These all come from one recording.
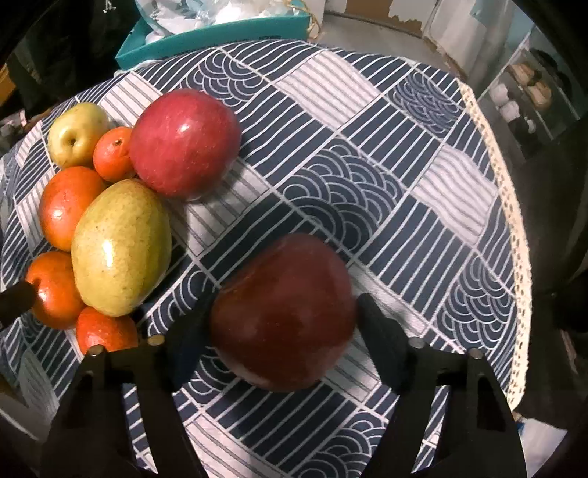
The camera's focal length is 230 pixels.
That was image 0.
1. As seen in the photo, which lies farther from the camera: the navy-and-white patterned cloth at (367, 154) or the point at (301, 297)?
The navy-and-white patterned cloth at (367, 154), by depth.
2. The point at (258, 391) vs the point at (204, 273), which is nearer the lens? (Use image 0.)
The point at (258, 391), it seems.
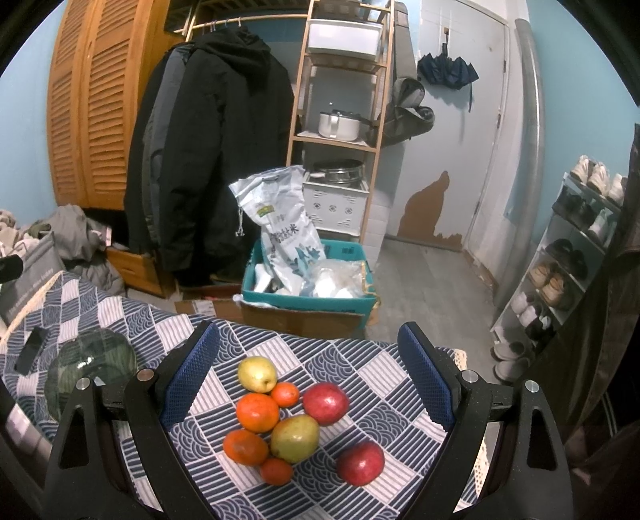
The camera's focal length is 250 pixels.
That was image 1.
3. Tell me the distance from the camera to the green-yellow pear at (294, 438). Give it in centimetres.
About 26.7 cm from the camera.
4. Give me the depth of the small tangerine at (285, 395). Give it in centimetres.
34.2 cm, roughly.
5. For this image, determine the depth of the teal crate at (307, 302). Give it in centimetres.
I'd estimate 61.1 cm.
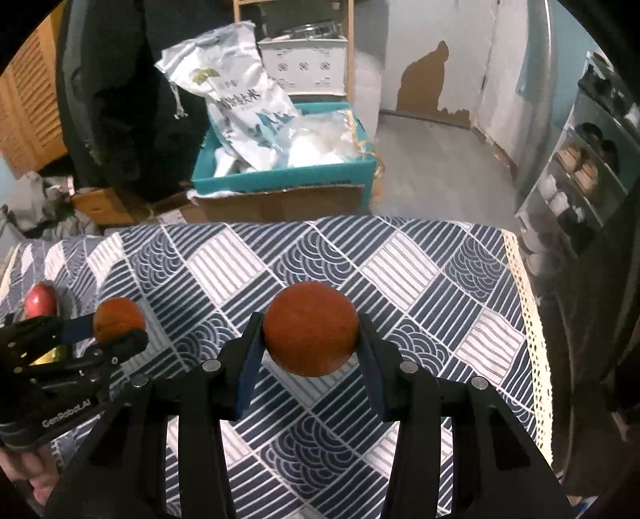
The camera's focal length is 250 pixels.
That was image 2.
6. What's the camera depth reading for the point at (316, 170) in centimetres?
Maybe 41.6 cm.
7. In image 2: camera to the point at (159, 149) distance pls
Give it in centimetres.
The camera is 51.2 cm from the point at (159, 149).
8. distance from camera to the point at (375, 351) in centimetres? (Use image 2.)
I'd estimate 8.5 cm.
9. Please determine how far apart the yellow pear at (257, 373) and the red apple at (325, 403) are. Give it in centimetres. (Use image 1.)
Roughly 11.2 cm.
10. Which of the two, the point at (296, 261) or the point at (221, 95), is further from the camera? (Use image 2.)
The farther one is the point at (221, 95).
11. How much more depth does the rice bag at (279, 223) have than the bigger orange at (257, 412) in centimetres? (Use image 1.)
About 36.4 cm further away.
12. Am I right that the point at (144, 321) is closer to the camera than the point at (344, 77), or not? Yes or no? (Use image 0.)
Yes.
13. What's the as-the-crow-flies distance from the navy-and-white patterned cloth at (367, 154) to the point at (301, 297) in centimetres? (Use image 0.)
Straight line: 13.2 cm.
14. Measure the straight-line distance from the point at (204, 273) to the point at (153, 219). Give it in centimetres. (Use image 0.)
Straight line: 5.2 cm.
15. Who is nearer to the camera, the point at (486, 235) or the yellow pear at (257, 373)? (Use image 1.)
Pretty sure it's the yellow pear at (257, 373).
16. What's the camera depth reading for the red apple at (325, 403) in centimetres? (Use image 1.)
It's about 31.5 cm away.
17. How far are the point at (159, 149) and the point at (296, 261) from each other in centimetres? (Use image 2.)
Roughly 52.9 cm.
